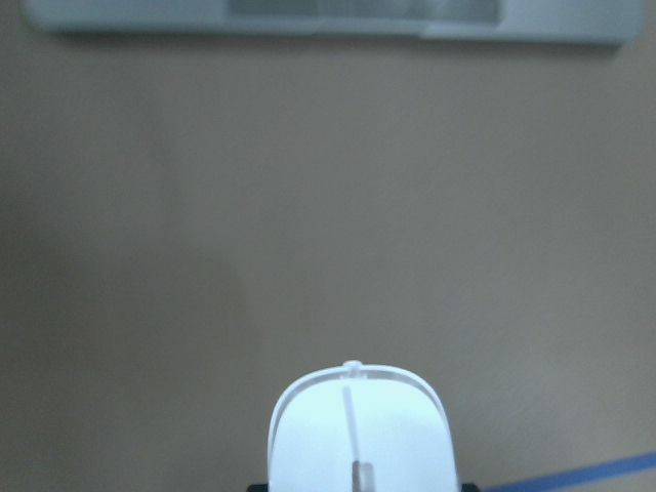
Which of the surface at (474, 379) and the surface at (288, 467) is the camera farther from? the surface at (474, 379)
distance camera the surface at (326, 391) 0.149 meters
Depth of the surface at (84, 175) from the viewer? 0.216 meters
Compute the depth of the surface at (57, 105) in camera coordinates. 0.211 meters
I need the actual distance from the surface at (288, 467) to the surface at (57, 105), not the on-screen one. 0.182 meters
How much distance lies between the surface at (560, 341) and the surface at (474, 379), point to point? 0.055 meters
